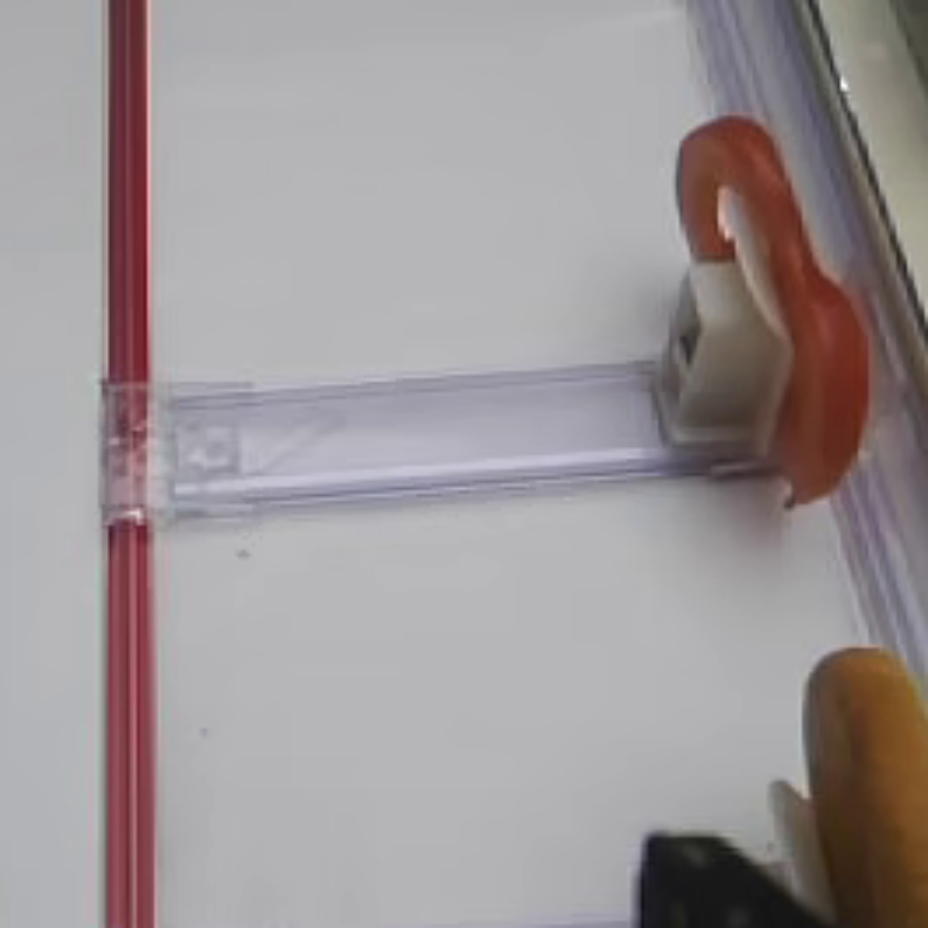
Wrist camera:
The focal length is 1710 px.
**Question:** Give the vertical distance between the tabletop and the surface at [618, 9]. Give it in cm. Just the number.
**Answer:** 0.0

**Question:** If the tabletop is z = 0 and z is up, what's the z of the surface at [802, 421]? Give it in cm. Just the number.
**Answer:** 3.9

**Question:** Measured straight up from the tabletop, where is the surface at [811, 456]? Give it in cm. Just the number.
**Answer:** 3.3

